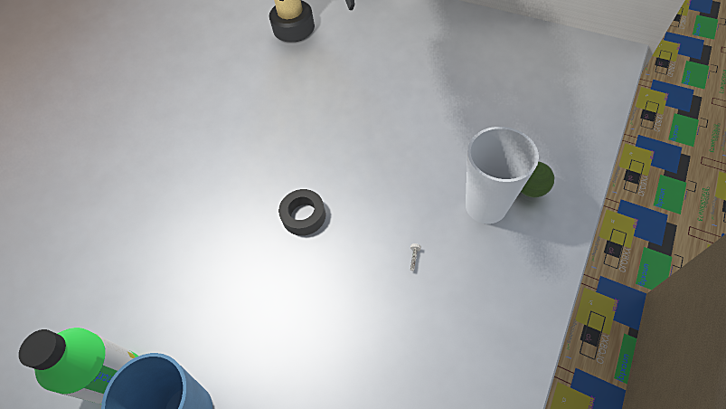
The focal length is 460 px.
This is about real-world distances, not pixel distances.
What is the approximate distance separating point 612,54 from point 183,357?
0.694 meters

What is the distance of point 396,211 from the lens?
559mm

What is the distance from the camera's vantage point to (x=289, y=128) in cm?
63.8

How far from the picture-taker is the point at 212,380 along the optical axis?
470mm

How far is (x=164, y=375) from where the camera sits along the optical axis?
1.408 ft

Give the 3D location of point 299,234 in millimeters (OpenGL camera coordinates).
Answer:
(-76, -36, -548)

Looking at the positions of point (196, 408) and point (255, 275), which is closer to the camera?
point (196, 408)

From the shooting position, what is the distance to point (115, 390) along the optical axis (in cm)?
38.9

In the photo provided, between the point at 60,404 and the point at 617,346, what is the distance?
3.874ft

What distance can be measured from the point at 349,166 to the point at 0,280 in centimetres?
44.3

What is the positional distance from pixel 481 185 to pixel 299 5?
42.5 cm

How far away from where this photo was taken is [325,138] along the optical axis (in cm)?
62.5

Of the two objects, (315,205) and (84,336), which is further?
(315,205)

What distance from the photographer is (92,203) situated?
596 mm

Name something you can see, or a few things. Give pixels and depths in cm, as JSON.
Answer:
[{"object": "cup", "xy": [497, 162], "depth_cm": 52.1}, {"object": "bottle", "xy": [73, 361], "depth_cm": 38.7}, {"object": "ball", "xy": [539, 181], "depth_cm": 52.3}]

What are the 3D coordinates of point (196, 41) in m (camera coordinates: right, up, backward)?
(-0.273, 0.267, -0.749)

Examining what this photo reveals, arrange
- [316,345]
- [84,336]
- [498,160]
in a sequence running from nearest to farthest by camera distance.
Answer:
[84,336]
[316,345]
[498,160]

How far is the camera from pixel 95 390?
416 millimetres
